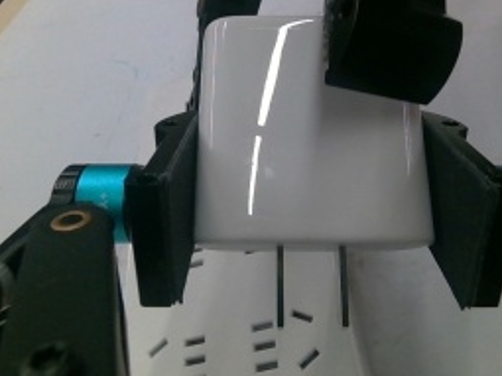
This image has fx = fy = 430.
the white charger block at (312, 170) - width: 4.9 cm
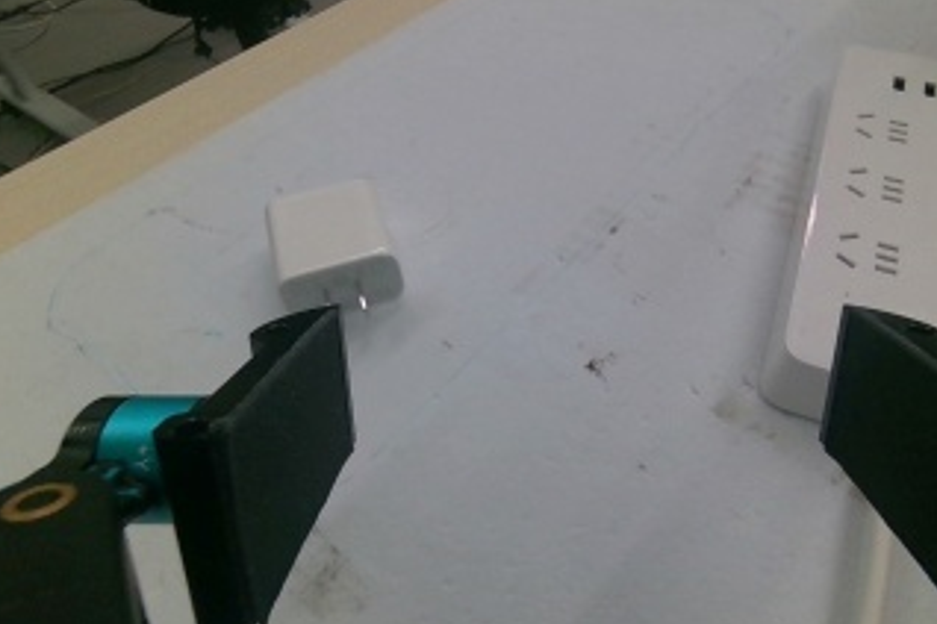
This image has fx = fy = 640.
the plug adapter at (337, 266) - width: 4.4 cm
